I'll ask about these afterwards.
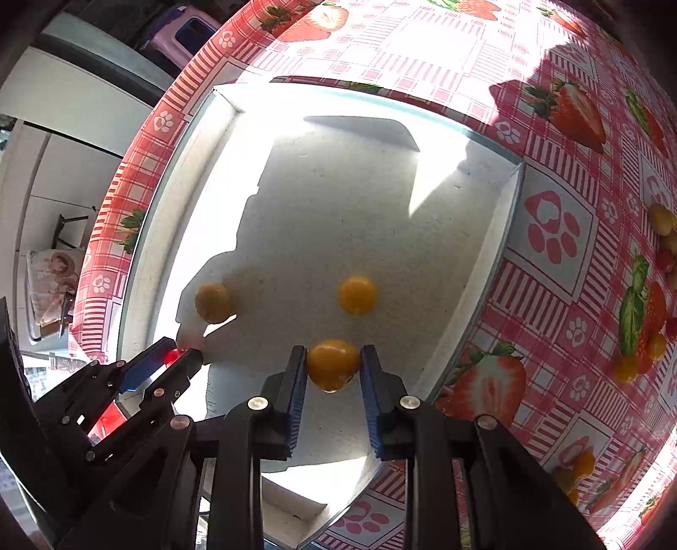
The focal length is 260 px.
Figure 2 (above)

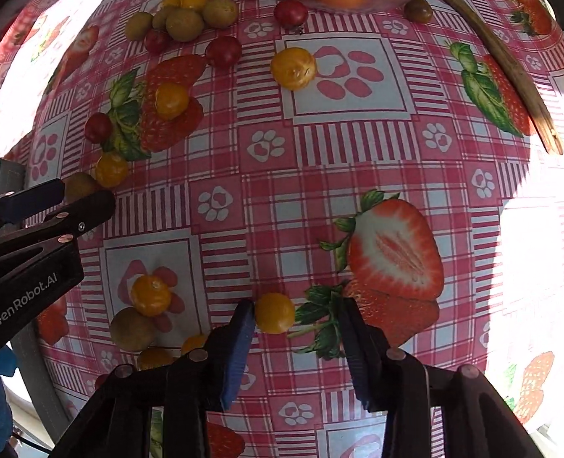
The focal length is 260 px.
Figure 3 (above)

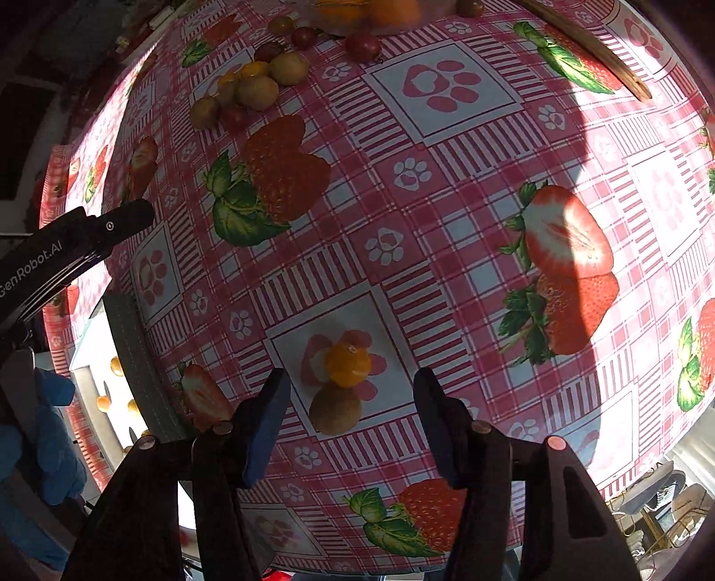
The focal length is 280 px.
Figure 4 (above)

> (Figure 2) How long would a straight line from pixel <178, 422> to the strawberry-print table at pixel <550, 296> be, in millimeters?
Approximately 187 millimetres
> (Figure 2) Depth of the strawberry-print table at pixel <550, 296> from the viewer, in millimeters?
Approximately 113 millimetres
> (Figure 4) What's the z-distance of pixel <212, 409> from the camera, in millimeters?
Approximately 174 millimetres
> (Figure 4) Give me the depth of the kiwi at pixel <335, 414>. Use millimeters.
Approximately 123 millimetres
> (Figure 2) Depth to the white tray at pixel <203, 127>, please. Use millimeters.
Approximately 149 millimetres
